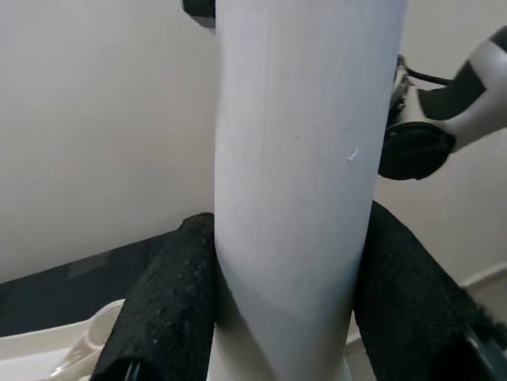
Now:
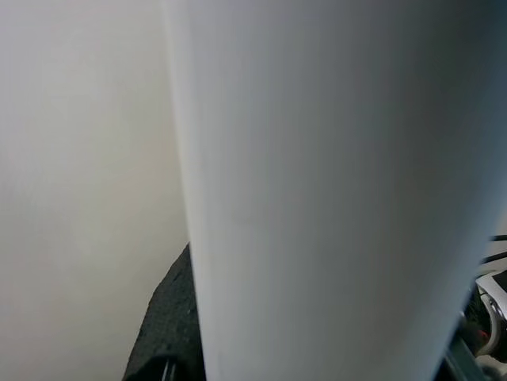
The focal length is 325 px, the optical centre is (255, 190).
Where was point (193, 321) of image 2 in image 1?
on the gripper
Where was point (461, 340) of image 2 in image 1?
on the gripper
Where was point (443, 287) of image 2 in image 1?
on the gripper
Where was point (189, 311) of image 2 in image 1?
on the gripper
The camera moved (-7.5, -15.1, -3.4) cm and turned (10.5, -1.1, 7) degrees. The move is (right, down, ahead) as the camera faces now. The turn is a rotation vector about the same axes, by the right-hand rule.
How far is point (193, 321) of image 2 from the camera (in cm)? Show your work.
In image 1: it moves with the camera, so can't triangulate
Estimated depth: about 6.7 cm
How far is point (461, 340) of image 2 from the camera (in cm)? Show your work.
In image 1: it moves with the camera, so can't triangulate
Estimated depth: about 6.2 cm
